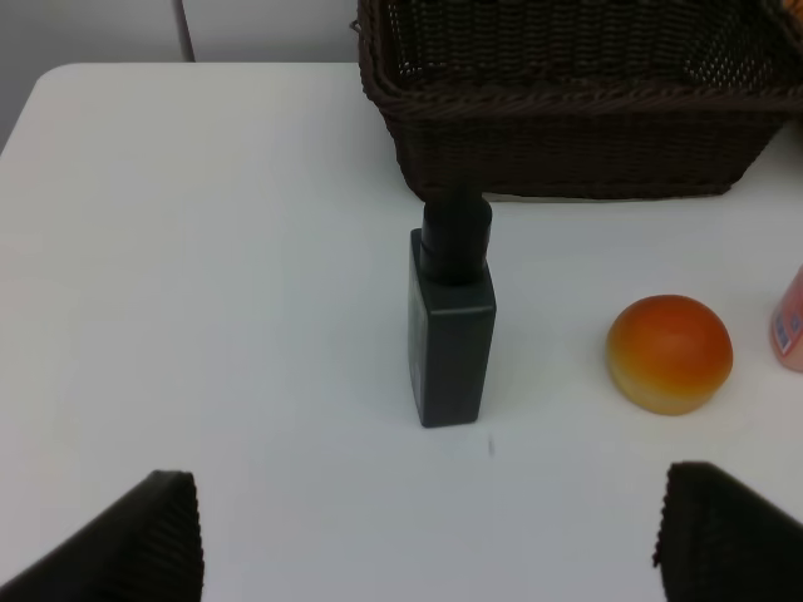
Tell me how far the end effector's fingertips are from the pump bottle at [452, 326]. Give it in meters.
0.225
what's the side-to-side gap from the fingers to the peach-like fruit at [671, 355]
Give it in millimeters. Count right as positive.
139
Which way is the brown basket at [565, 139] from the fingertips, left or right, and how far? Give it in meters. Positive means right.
0.103
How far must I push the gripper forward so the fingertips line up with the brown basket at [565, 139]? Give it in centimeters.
40.4
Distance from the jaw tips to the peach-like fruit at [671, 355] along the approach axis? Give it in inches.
10.4
